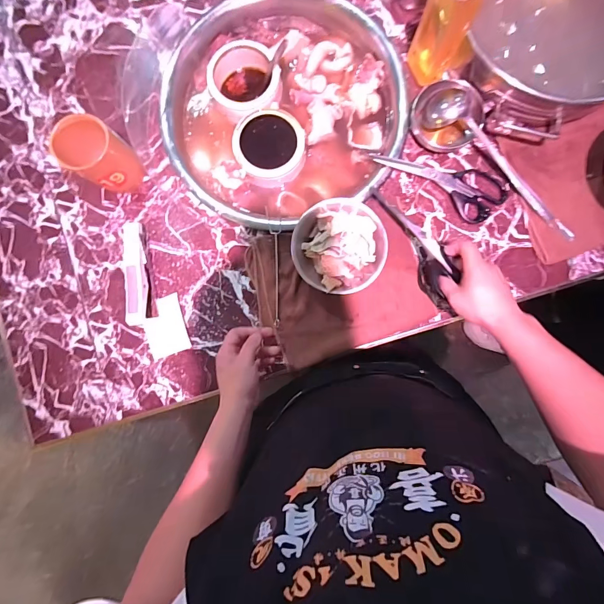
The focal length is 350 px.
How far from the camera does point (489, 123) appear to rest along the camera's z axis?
60.8cm

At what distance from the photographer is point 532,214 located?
0.602 m

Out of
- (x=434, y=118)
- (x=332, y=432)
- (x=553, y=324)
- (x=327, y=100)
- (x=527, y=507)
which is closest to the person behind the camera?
(x=527, y=507)

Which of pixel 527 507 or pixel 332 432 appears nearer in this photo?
pixel 527 507

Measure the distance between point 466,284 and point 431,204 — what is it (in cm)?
19.1

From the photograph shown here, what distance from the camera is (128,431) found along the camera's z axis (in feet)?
4.616

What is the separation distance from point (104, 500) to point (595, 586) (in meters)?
1.661

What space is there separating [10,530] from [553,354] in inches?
77.25

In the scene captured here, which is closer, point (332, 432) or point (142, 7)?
point (332, 432)

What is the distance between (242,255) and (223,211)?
85 mm

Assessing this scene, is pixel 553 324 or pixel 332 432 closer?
pixel 332 432

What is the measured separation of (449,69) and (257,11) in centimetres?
36.4

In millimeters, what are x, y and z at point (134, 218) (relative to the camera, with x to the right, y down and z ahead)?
(-301, -150, 630)

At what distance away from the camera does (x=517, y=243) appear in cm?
61.2

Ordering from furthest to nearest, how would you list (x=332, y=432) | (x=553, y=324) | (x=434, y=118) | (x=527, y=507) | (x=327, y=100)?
(x=553, y=324)
(x=327, y=100)
(x=434, y=118)
(x=332, y=432)
(x=527, y=507)

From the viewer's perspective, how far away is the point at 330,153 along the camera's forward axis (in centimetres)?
65.8

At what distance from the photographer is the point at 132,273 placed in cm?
56.6

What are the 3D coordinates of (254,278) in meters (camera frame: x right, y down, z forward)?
(-0.083, -0.043, 0.624)

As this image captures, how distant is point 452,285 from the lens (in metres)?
0.513

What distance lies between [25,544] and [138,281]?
152.8cm

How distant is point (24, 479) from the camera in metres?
1.468

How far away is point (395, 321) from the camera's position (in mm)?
612

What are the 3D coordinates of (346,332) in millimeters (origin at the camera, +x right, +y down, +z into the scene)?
(78, 51, 617)
